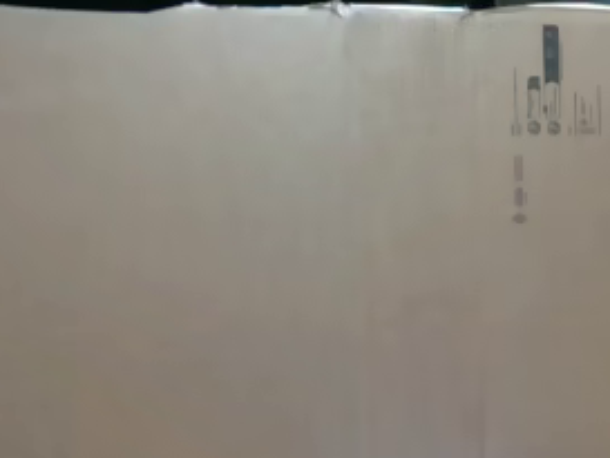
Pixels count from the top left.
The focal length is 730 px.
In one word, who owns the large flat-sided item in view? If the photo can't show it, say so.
Unknown.

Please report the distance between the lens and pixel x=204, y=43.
30.4in.

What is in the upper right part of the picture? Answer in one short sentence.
There are small dark printed markings and labels on a pale surface.

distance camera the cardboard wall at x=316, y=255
30.6in.

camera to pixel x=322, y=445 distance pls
30.5in.

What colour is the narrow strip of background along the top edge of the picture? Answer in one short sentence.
The strip of background along the top is black.

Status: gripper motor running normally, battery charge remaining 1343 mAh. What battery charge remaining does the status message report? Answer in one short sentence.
The status message reports 1343 mAh of battery charge remaining.

